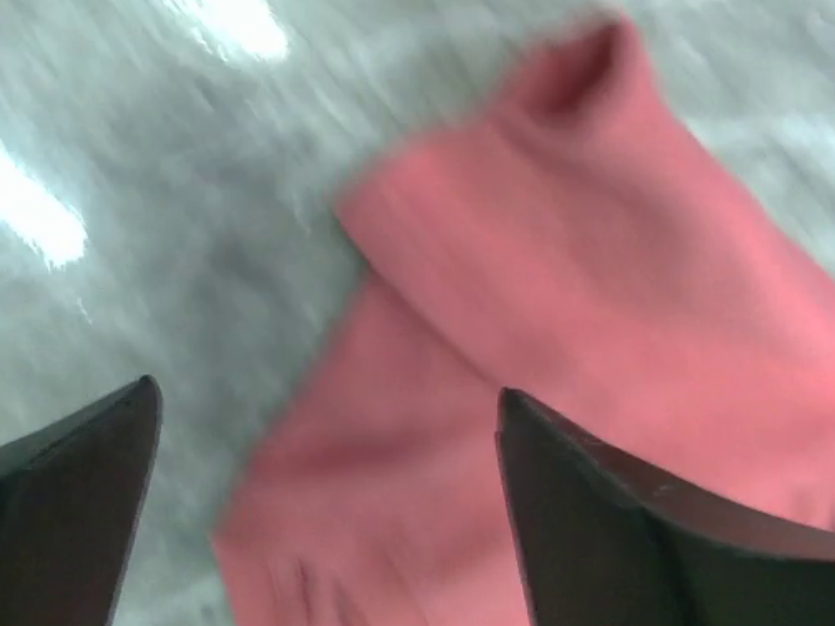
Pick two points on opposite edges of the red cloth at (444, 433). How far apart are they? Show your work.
True size ≈ 21.6 cm
Edge pixels: (218, 554), (793, 247)
Size in pixels = √((793 − 218)² + (554 − 247)²) = 652 px
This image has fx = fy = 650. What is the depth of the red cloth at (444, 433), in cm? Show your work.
Distance = focal length × true size / size in pixels = 650 × 21.6 / 652 = 21.5 cm
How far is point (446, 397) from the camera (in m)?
0.22
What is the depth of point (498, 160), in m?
0.20
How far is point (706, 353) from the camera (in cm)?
22.7
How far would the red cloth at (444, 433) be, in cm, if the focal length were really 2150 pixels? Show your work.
Distance = focal length × true size / size in pixels = 2150 × 21.6 / 652 = 71.2 cm
